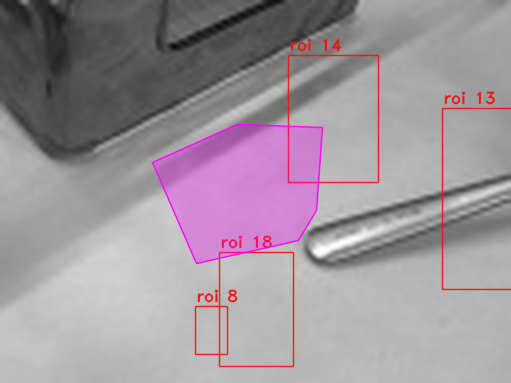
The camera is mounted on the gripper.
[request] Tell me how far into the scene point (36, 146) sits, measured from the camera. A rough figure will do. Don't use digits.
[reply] Two hundred sixty-six millimetres.
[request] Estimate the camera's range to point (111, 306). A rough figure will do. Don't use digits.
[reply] Two hundred thirty-five millimetres.
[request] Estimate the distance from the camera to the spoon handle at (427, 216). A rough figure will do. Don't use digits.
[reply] Two hundred seventy-two millimetres.
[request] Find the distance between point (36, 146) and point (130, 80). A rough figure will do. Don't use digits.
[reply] Thirty-nine millimetres.
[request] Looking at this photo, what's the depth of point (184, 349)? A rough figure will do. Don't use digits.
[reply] Two hundred thirty-two millimetres.
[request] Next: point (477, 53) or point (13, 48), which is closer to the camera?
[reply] Point (13, 48).
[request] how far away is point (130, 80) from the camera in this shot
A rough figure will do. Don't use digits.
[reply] Two hundred fifty-five millimetres.
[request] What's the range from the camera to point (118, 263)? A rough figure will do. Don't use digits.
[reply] Two hundred forty-five millimetres.
